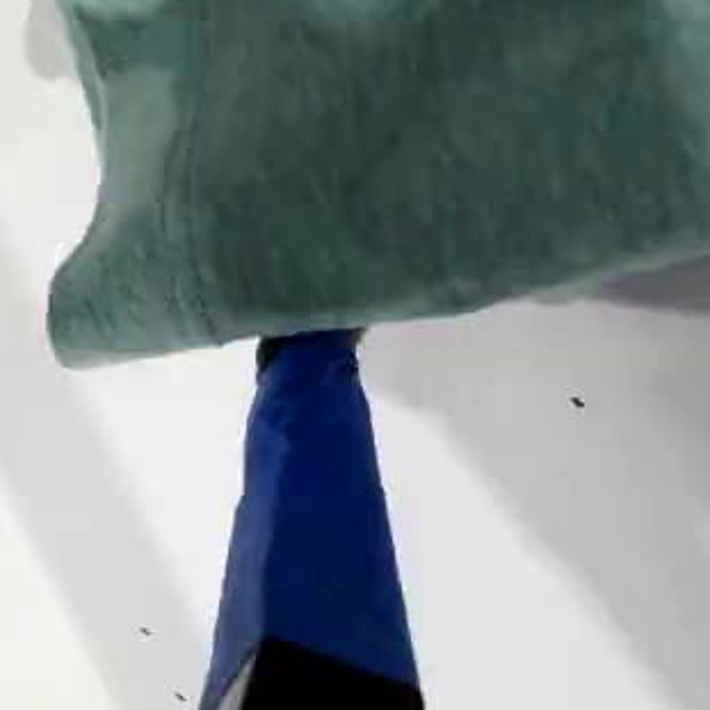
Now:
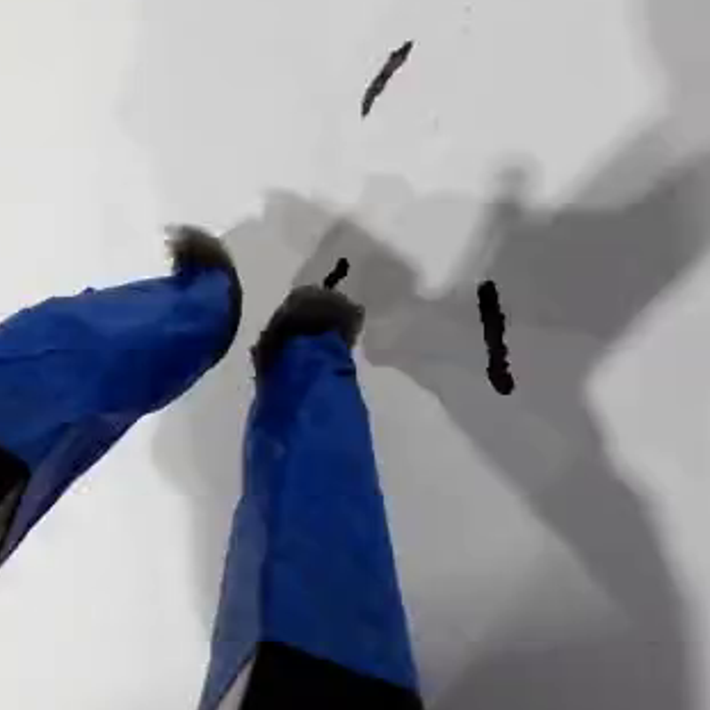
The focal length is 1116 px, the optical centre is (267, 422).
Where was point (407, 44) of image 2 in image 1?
out of view
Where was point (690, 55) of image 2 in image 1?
out of view
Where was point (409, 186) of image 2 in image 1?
out of view
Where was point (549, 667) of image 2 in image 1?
out of view
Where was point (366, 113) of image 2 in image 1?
out of view
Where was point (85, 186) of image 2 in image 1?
out of view
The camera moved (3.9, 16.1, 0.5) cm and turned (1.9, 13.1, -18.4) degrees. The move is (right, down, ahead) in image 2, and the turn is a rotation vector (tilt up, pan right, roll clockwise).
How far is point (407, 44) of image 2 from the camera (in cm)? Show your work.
In image 1: out of view, so can't triangulate
Depth by eye ≈ 16.6 cm
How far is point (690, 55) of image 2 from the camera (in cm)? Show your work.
In image 1: out of view, so can't triangulate
Depth by eye ≈ 14.9 cm
